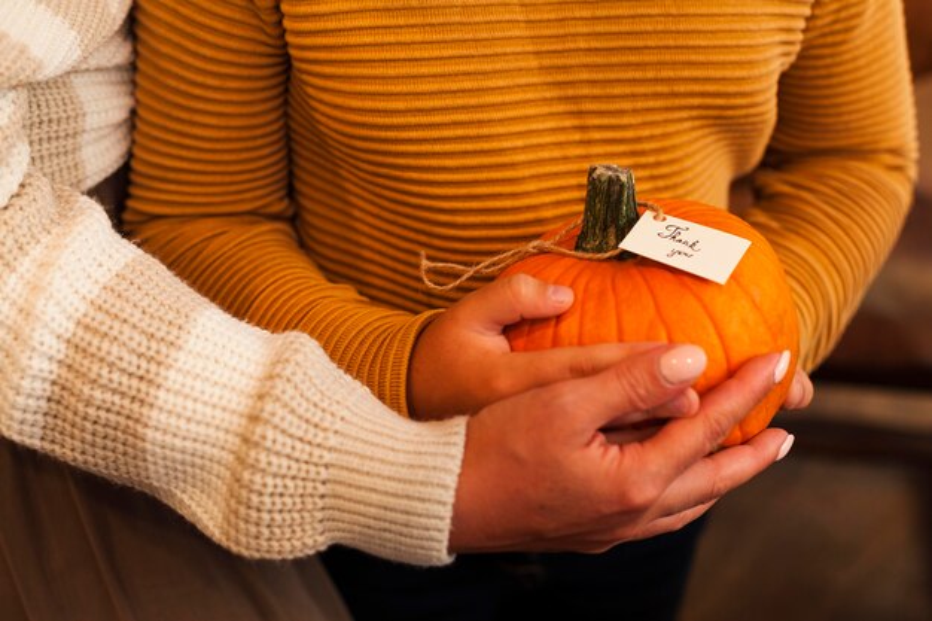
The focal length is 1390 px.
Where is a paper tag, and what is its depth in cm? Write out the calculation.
Position in the image: (687, 246)
Opposite edges: (629, 233), (740, 259)
Apparent size = √((740 - 629)² + (259 - 233)²) = 114 px
Physical size ≈ 5.6 cm
Depth = focal length · physical size / apparent size = 1390 · 5.6 / 114 = 68.3 cm
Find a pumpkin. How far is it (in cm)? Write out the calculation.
Position in the image: (664, 294)
Opposite edges: (527, 258), (795, 344)
Apparent size = √((795 - 527)² + (344 - 258)²) = 281 px
Physical size ≈ 13.9 cm
Depth = focal length · physical size / apparent size = 1390 · 13.9 / 281 = 68.8 cm
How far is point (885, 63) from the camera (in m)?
0.89
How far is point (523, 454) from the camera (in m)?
0.64
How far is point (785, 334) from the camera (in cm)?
70.5
